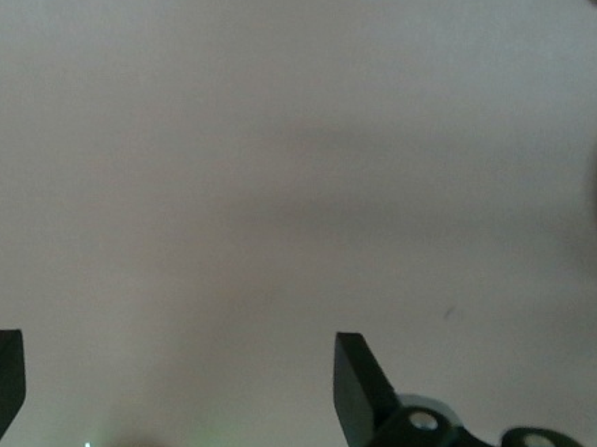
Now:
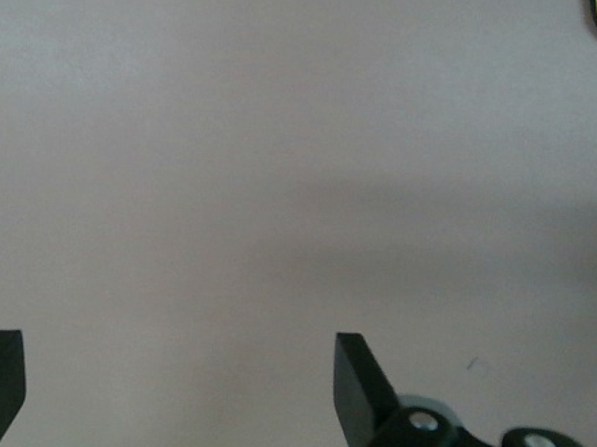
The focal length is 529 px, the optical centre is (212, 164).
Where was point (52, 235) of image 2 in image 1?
[44, 191]
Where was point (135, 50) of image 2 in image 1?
[129, 3]
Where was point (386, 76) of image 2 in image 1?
[383, 35]
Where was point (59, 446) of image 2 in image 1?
[53, 393]
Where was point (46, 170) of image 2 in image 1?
[38, 125]
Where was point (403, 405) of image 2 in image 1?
on the gripper
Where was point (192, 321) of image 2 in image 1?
[184, 275]
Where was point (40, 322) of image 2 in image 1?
[32, 275]
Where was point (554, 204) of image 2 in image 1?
[537, 165]
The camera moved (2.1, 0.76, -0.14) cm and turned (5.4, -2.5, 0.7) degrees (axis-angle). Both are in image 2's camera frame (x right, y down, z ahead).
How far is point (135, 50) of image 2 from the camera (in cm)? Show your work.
Same point in image 1: (129, 3)
Lens distortion: small
With the camera's turn undone = (129, 3) rotated by (-5.4, 2.5, -0.7) degrees = (153, 58)
Disparity in x = 153 - 135 = 18 px
Pixels from centre = 153 - 212 = -59 px
Depth = (focal length * move right - pixels from centre * move ahead) / disparity = (529 * 2.1 - (-59) * (-0.14)) / 18 = (1110.9 - 8.26) / 18 = 1102.64 / 18 = 61.3 cm
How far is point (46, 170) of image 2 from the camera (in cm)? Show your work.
Same point in image 1: (38, 125)
Lens distortion: small
With the camera's turn undone = (38, 125) rotated by (-5.4, 2.5, -0.7) degrees = (63, 177)
Disparity in x = 63 - 46 = 17 px
Pixels from centre = 63 - 212 = -149 px
Depth = (focal length * move right - pixels from centre * move ahead) / disparity = (529 * 2.1 - (-149) * (-0.14)) / 17 = (1110.9 - 20.86) / 17 = 1090.04 / 17 = 64.1 cm
